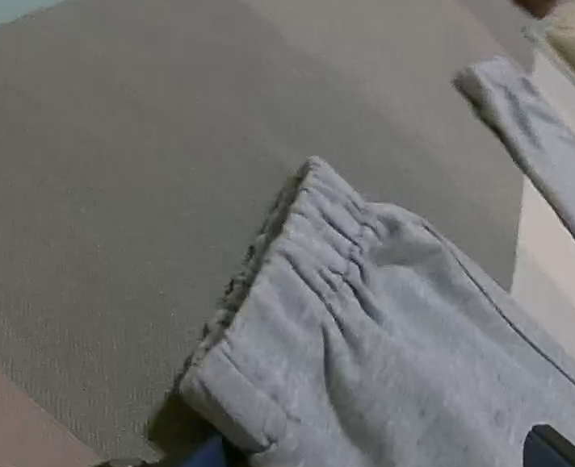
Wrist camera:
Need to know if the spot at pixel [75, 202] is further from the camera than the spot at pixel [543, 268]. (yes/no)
no
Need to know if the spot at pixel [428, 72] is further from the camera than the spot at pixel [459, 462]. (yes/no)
yes
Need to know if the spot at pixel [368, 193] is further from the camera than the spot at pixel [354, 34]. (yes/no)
no
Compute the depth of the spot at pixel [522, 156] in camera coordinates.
It's 39.5 cm away.
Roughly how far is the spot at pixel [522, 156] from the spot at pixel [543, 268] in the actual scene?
It's about 10.5 cm.
